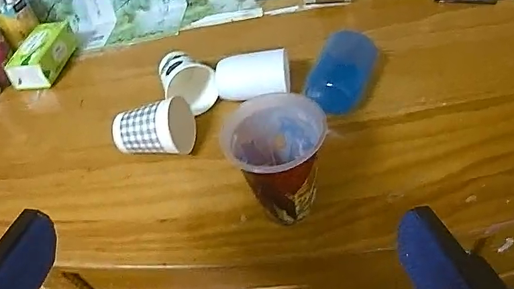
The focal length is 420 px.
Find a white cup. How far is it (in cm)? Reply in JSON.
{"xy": [242, 76], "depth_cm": 50.9}
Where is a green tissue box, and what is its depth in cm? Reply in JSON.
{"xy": [37, 62], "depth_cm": 65.5}
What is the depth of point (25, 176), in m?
0.527
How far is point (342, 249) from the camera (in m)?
0.351
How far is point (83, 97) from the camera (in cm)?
64.1
